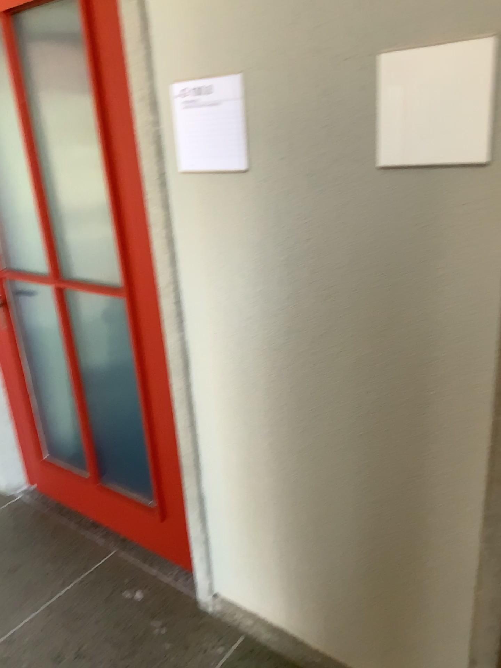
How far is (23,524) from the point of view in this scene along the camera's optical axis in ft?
8.12

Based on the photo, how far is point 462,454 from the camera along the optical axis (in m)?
1.21

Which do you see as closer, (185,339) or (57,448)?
(185,339)

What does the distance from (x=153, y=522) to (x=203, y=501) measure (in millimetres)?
428

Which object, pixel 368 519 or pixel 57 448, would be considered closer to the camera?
pixel 368 519

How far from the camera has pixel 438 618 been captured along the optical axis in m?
1.38

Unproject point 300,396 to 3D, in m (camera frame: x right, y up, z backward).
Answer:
(0.13, -0.18, -1.42)

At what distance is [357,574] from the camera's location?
1497 mm

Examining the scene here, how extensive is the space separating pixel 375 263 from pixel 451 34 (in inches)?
17.4

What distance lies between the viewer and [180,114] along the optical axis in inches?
53.7

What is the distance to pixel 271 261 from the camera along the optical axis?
4.41ft

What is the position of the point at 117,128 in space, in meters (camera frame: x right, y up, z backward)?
(-0.37, 0.56, -1.58)

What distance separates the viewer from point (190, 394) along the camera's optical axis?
165 centimetres

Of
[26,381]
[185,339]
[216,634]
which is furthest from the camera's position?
[26,381]

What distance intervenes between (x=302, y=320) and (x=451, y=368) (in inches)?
14.2

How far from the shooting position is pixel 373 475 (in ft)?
4.48

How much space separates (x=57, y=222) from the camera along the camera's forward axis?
268 centimetres

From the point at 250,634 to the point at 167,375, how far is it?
92 cm

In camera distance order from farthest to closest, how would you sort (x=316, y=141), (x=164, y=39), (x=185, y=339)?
(x=185, y=339) → (x=164, y=39) → (x=316, y=141)

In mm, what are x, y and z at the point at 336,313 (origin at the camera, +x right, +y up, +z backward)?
(201, 31, -1282)

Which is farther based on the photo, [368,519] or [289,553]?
[289,553]

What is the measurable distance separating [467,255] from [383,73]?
386mm

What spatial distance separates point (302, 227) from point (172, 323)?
1.70 ft
